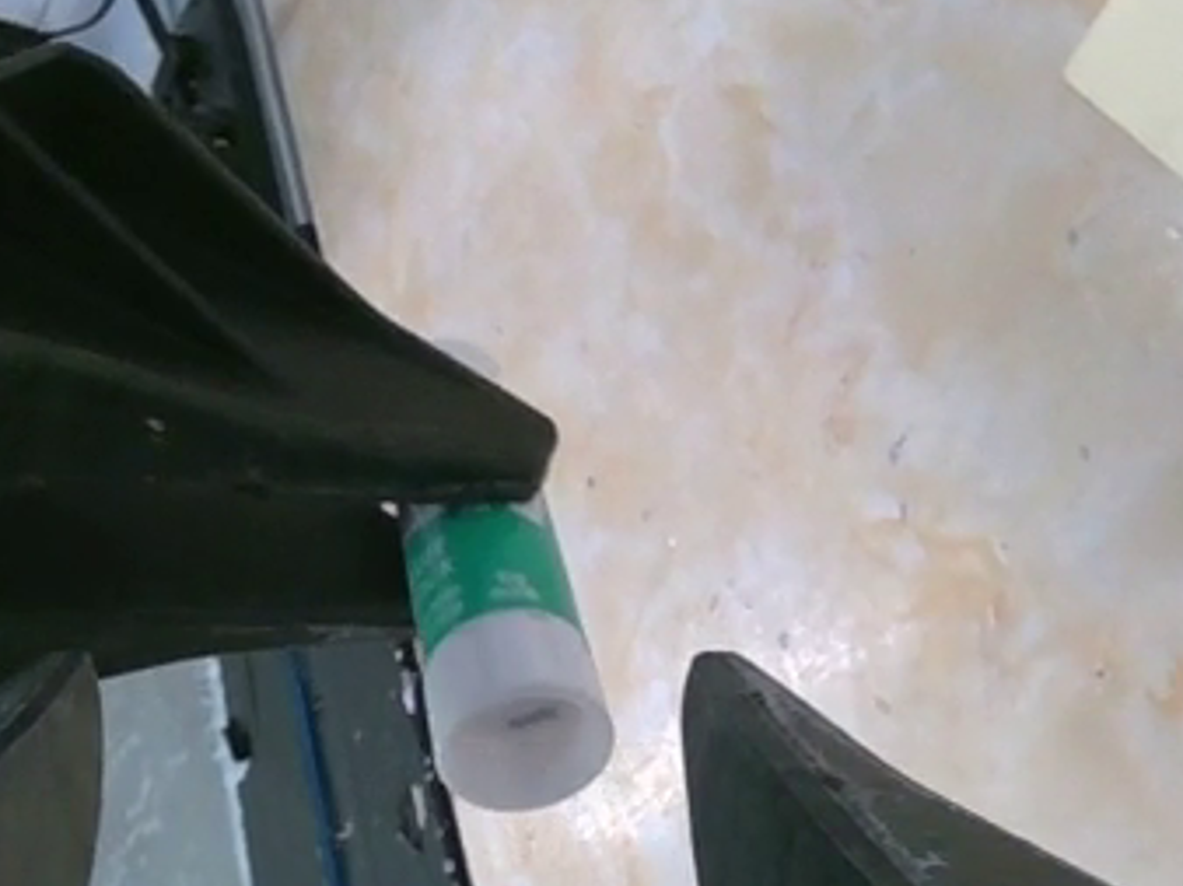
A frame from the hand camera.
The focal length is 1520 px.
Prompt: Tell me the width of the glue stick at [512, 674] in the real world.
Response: Maybe 19 millimetres.

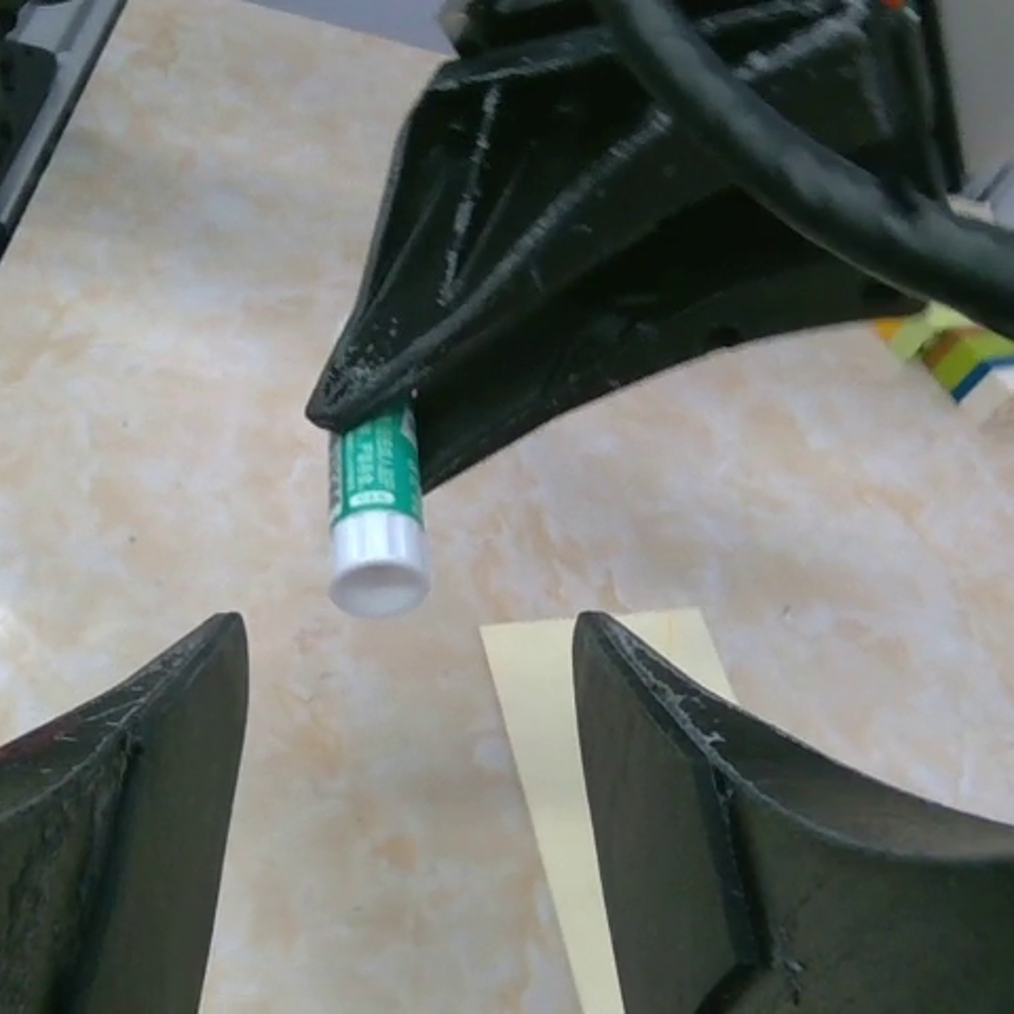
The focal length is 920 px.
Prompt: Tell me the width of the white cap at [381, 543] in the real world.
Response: Maybe 17 millimetres.

